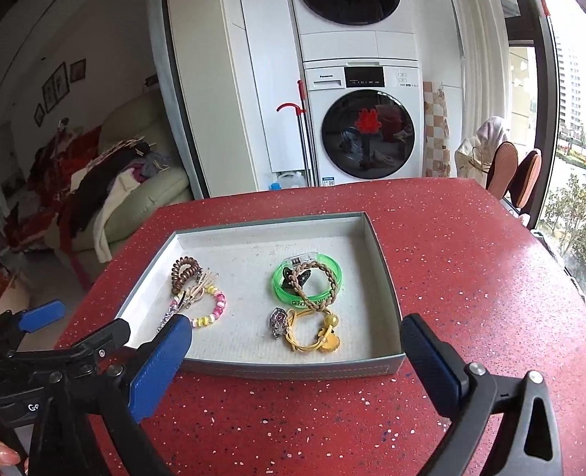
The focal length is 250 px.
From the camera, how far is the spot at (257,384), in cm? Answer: 18.5 cm
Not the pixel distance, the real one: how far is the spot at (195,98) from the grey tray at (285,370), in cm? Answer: 111.9 cm
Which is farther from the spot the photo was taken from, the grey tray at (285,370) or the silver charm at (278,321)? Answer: the silver charm
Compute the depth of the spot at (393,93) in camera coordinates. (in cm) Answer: 101.9 cm
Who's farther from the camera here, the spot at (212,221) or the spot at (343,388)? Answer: the spot at (212,221)
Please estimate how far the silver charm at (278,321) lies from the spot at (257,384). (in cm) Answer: 6.6 cm
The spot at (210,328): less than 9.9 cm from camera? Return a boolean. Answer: false
